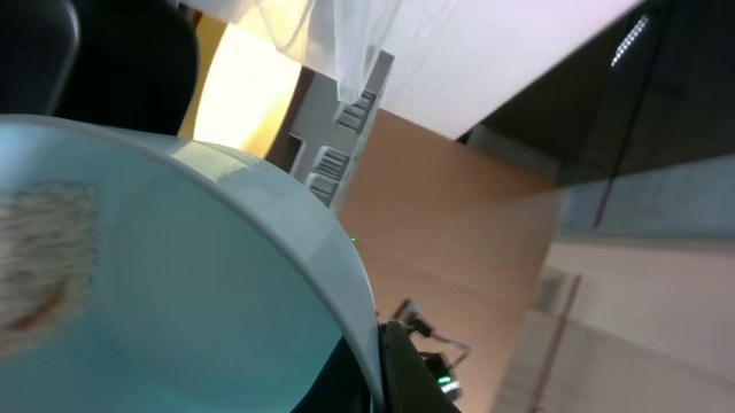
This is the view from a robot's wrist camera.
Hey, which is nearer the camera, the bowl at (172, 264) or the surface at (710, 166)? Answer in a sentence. Pretty sure it's the bowl at (172, 264).
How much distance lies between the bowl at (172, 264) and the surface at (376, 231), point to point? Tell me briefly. About 1009 mm, straight-line.
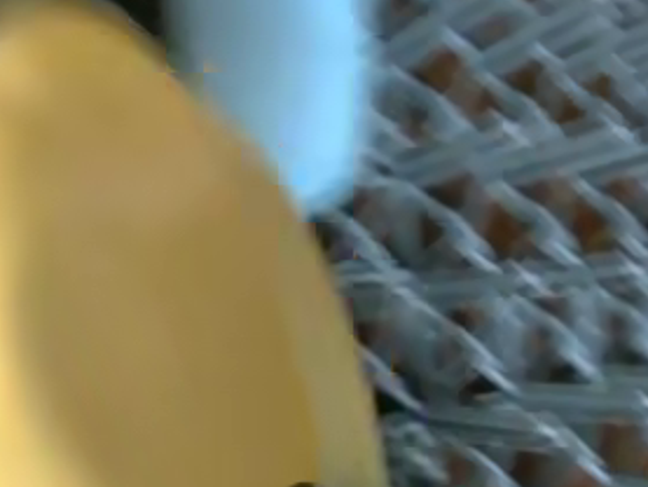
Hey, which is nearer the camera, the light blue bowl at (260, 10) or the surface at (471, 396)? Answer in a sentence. Pretty sure it's the light blue bowl at (260, 10).
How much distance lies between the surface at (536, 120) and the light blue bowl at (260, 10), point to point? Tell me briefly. About 211 mm, straight-line.
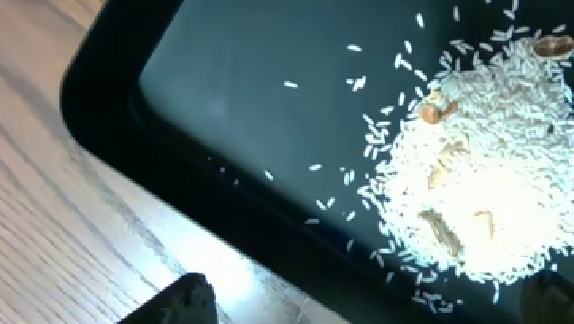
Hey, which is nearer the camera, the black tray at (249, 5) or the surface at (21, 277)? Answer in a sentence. Pretty sure it's the black tray at (249, 5).
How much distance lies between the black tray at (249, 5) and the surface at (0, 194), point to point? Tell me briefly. About 164 mm, straight-line.
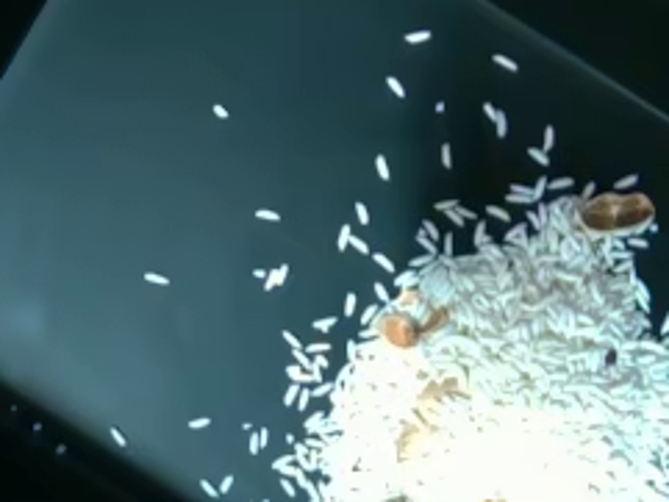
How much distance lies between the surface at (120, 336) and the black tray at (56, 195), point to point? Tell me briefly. About 43 mm, straight-line.
